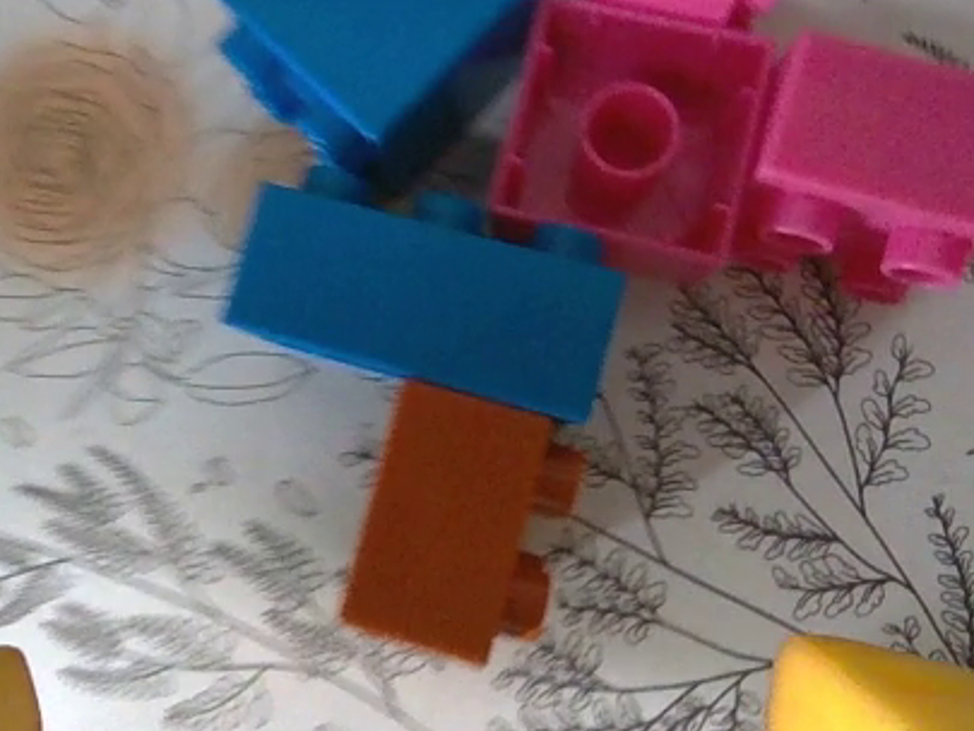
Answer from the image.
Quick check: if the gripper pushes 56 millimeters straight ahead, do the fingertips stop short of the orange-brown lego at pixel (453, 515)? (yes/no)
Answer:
No.
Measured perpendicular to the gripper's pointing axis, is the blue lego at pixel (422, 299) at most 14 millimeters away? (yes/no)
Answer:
No.
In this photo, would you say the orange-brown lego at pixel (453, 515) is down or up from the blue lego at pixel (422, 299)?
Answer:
Down.
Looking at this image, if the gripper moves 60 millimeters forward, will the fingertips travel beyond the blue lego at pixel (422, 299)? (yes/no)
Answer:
Yes.
